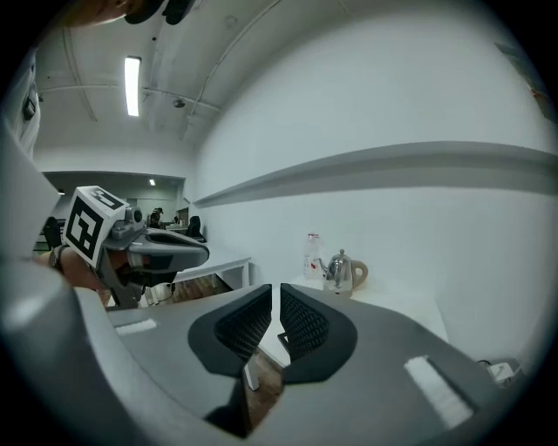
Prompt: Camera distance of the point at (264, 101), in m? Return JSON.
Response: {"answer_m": 0.980}

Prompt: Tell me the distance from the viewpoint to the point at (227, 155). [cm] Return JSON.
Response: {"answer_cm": 148.0}

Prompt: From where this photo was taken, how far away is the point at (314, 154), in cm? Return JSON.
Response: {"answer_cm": 66.2}

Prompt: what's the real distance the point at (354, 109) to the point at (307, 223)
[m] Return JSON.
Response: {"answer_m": 0.732}

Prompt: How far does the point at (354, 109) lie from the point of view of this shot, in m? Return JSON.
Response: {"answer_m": 0.481}

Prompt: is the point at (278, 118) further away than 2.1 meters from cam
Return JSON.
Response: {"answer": false}

